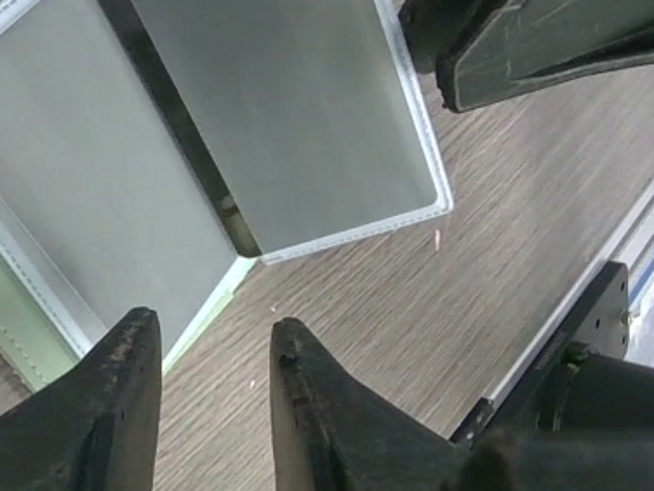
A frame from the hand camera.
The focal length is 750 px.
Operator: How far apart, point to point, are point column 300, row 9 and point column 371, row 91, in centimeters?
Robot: 2.4 centimeters
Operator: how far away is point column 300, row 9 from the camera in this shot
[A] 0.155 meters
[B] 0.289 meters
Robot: [A]
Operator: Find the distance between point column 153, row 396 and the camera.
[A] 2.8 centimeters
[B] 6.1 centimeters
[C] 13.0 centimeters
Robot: [C]
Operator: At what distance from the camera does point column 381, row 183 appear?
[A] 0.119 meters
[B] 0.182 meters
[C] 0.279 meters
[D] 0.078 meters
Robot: [B]
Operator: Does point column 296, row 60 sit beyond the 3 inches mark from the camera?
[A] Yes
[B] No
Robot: [A]
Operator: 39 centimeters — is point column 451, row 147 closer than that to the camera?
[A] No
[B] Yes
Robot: [B]
